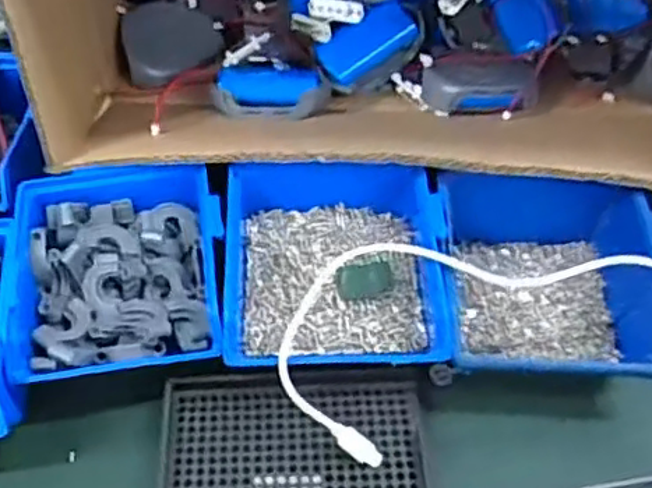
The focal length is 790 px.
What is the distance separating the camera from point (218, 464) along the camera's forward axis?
40.9cm

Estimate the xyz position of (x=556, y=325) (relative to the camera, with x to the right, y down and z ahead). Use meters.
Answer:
(0.129, 0.046, 0.467)

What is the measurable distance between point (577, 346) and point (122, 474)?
0.26m

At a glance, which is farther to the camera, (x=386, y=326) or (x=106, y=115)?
(x=106, y=115)

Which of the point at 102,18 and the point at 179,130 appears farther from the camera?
the point at 102,18

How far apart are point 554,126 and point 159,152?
0.27 meters

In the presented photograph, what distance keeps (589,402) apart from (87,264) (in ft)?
0.97

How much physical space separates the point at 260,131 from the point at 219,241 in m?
0.10

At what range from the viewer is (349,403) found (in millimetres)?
429

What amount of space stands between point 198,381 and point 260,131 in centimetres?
16.6

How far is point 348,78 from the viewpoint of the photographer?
0.54m

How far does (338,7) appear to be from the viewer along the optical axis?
537 mm

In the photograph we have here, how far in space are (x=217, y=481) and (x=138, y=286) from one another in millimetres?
136

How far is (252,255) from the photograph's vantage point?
1.572 ft

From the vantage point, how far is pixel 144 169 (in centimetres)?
48.2

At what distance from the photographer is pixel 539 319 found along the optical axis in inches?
18.43

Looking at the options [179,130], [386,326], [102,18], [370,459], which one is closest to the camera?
[370,459]

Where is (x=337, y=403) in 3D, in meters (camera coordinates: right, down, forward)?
(0.005, 0.085, 0.429)

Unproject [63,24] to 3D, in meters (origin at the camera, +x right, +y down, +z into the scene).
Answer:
(-0.163, -0.137, 0.477)

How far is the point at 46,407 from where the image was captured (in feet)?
1.51

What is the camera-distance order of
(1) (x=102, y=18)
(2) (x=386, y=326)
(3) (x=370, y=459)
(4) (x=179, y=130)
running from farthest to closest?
1. (1) (x=102, y=18)
2. (4) (x=179, y=130)
3. (2) (x=386, y=326)
4. (3) (x=370, y=459)

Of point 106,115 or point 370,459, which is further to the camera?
point 106,115

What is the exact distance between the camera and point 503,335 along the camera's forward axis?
0.46m
